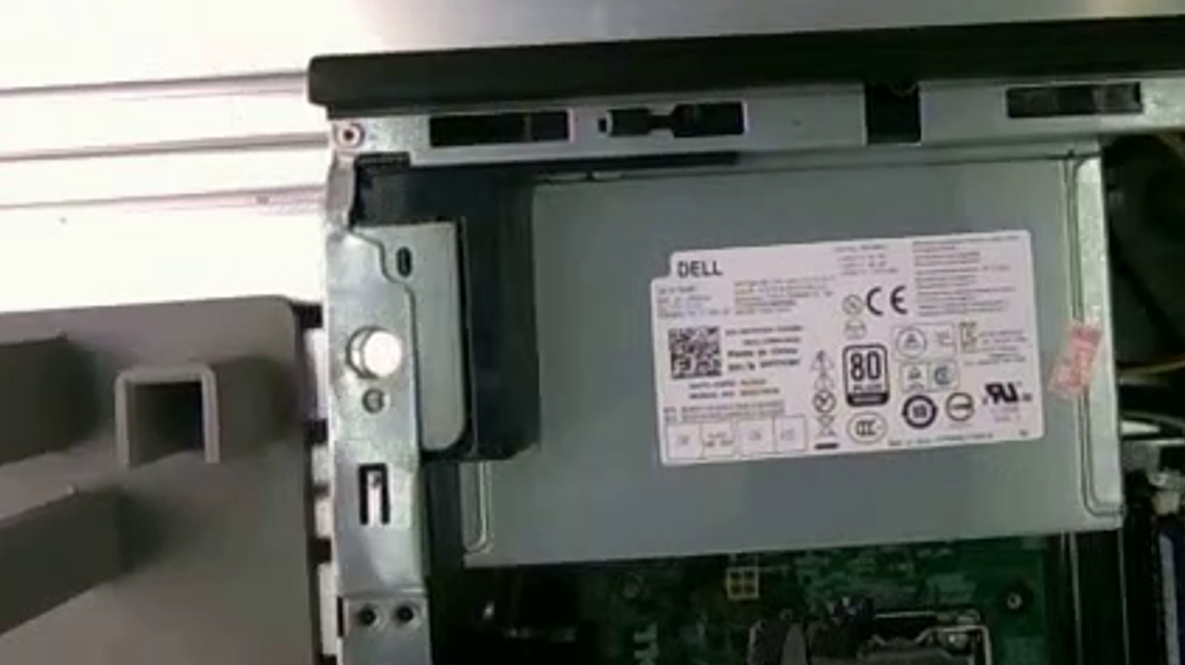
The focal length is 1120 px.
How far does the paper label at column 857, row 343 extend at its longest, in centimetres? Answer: 7.7 cm
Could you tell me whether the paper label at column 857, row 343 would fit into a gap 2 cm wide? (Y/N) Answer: N
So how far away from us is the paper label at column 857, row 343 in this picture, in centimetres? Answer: 22.4 cm
